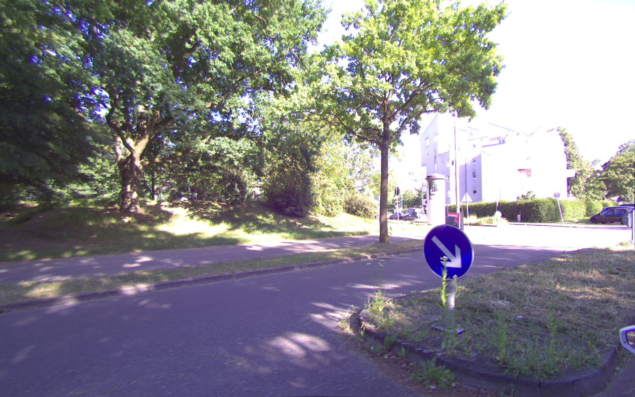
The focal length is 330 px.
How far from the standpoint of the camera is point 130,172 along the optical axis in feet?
61.8

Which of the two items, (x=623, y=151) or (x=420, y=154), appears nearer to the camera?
(x=420, y=154)

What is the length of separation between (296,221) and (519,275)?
17585 millimetres

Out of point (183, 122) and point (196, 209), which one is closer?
point (183, 122)

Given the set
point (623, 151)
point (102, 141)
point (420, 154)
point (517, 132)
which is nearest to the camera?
point (102, 141)

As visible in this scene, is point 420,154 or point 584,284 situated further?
point 420,154

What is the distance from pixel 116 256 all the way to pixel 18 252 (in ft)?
10.8

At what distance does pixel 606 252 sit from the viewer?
9658 millimetres

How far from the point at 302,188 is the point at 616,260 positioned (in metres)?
15.0

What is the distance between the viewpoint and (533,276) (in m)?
6.41

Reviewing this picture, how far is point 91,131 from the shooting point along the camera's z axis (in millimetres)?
10638

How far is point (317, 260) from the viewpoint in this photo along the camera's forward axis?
33.2ft

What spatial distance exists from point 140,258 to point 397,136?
12440 millimetres

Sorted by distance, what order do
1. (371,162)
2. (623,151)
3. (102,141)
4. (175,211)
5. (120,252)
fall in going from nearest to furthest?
1. (102,141)
2. (120,252)
3. (175,211)
4. (371,162)
5. (623,151)

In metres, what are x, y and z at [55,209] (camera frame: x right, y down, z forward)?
(-15.79, 0.50, 19.44)

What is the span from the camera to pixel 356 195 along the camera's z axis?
104 feet

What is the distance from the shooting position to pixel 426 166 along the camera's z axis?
67.5 metres

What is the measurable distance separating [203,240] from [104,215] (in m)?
7.36

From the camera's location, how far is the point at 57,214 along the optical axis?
16.8 m

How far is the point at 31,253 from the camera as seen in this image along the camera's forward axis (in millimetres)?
10828

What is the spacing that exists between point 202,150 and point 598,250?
1718 cm

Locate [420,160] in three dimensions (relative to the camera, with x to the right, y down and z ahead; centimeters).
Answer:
(2151, -824, 6996)

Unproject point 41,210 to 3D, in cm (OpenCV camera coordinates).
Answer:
(-1496, 50, 1749)
